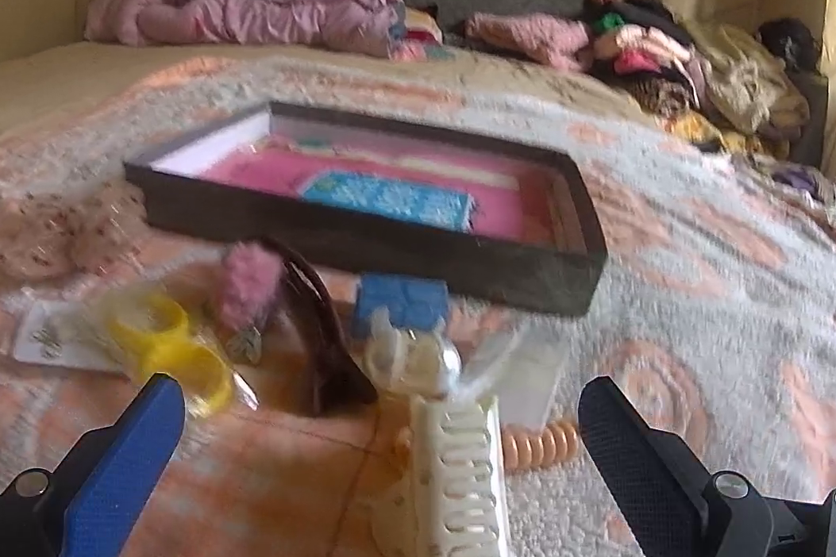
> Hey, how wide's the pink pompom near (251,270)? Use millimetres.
25 mm
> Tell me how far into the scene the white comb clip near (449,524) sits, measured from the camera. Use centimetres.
11.5 cm
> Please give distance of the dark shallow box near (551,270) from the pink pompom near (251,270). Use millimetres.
149 mm
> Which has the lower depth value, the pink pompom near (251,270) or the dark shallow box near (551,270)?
the pink pompom
